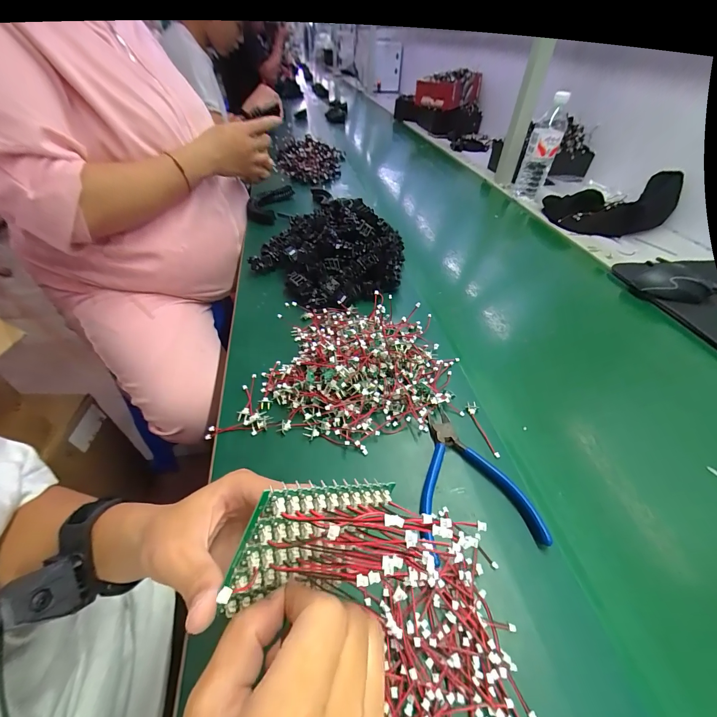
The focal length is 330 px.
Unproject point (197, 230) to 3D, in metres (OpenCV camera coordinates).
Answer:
(-0.305, -0.243, 0.619)

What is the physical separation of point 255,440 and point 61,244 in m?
0.427

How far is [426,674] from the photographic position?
21.6cm

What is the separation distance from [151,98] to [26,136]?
22.2cm

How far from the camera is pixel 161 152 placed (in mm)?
539

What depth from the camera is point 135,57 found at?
0.593m

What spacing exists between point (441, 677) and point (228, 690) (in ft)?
0.498

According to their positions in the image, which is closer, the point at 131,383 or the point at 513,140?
the point at 131,383

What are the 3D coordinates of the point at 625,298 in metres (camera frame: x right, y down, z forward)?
(0.517, -0.115, 0.632)

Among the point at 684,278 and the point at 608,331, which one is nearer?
the point at 684,278

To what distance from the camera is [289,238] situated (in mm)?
594

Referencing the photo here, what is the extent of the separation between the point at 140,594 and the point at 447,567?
34.5 cm

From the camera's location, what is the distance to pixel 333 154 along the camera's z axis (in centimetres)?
107.1

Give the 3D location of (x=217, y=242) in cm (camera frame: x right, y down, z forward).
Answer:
(-28.3, -23.4, 65.6)

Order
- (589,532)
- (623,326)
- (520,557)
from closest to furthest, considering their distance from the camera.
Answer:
(520,557) → (623,326) → (589,532)

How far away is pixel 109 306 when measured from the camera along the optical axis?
23.76 inches

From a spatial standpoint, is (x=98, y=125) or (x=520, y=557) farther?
(x=98, y=125)

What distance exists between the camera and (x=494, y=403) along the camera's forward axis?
923 mm

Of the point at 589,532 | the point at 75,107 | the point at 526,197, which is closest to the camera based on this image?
the point at 75,107

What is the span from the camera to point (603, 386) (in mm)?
756

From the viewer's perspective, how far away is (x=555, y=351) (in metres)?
0.792

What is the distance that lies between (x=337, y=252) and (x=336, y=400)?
27.4 cm

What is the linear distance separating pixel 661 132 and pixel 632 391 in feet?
2.485
